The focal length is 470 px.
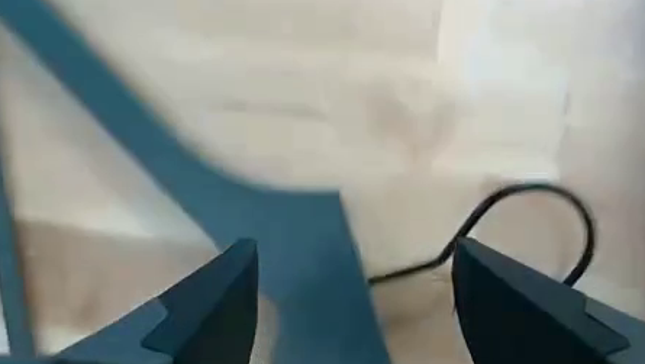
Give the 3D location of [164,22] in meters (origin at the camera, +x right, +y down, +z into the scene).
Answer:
(-0.073, -0.073, 0.214)

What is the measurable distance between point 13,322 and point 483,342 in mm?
200

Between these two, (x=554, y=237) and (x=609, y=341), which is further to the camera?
(x=554, y=237)

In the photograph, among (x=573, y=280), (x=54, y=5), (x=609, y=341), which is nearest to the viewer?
(x=609, y=341)

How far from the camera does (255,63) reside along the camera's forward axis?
20.5 cm

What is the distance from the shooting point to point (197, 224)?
0.20m

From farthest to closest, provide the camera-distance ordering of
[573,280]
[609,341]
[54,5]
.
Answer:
1. [54,5]
2. [573,280]
3. [609,341]

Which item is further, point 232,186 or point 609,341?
point 232,186

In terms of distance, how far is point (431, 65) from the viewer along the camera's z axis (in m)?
0.20

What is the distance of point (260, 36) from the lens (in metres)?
0.21

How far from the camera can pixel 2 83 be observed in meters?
0.22

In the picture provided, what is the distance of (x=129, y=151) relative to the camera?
20.7 centimetres

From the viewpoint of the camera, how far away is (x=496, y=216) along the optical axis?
0.18 m

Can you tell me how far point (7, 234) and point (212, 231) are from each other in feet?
0.31

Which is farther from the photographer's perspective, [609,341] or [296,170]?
[296,170]

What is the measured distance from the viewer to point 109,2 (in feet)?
0.72

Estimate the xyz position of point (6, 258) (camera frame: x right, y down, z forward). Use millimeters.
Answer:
(-140, 34, 205)

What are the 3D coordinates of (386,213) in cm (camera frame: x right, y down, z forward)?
(2.5, 1.3, 18.9)

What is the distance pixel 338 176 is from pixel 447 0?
0.09 m

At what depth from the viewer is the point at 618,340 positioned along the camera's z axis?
63mm

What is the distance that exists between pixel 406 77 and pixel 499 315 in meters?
0.13

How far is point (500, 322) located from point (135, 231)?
163 mm

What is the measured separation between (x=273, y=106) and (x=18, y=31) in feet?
0.45
